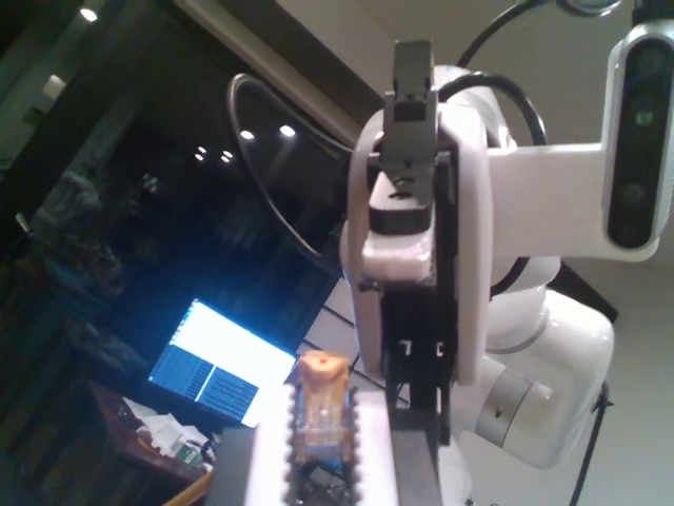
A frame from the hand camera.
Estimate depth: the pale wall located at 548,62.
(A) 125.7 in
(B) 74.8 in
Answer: B
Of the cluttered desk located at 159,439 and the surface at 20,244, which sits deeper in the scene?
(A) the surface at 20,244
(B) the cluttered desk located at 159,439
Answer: A
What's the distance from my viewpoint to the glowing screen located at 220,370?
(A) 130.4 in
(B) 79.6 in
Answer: B
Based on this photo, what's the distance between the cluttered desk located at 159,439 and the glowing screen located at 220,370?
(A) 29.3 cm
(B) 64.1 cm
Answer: A
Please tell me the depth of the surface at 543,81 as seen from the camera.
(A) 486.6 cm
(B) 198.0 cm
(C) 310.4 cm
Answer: B
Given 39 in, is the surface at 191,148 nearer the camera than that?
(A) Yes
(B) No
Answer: B
